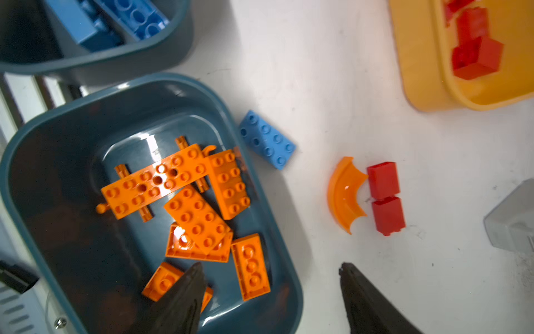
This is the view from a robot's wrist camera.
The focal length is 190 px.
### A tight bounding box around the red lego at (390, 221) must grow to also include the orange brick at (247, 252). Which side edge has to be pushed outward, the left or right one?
left

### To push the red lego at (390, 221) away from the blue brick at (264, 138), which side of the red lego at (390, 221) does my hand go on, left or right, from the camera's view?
left

